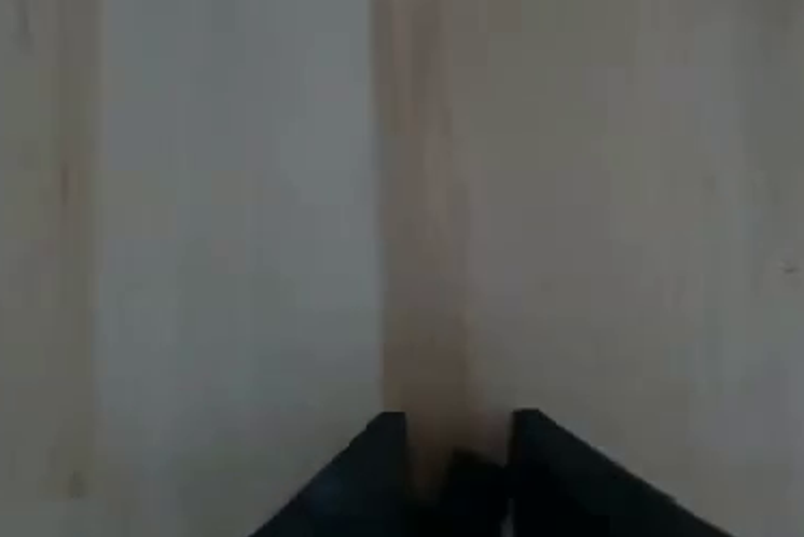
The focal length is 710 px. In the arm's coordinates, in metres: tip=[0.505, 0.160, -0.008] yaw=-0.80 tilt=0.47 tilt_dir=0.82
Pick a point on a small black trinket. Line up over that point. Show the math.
Small black trinket: at (468, 494)
Where the gripper would land: (456, 439)
Offset right in the image ≈ 0.001 m
Offset up in the image ≈ -0.006 m
Image right, in the arm's axes = (cos(yaw), sin(yaw)) = (cos(-0.80), sin(-0.80)) = (0.697, -0.717)
Image up, in the arm's axes = (-sin(yaw), cos(yaw)) = (0.717, 0.697)
Move = offset right × image right + offset up × image up = 0.001 × (0.697, -0.717) + (-0.006) × (0.717, 0.697) = (-0.004, -0.005) m
Goal = tip + move = (0.505, 0.160) + (-0.004, -0.005) = (0.501, 0.155) m
Distance to move = √((-0.004)² + (-0.005)²) = 0.006 m
Lined up already (within 0.02 m)? 0.006 < 0.02, so yes
